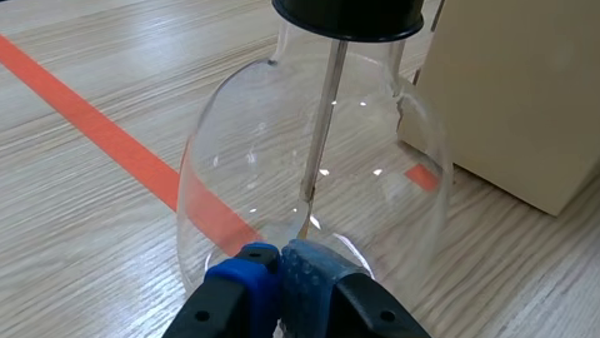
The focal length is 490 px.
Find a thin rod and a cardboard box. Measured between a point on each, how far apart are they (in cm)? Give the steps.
Thin rod: at (339, 46), depth ≈ 12.4 cm
Cardboard box: at (528, 78), depth ≈ 22.8 cm
Difference across the image ≈ 11.3 cm
Depth difference = 22.8 − 12.4 = 10.4 cm
Straight-line distance = √(difference across the image² + depth difference²) = √(11.3² + 10.4²) = 15.4 cm
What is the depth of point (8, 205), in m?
0.242
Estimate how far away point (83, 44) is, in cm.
37.2
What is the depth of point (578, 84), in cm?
21.4
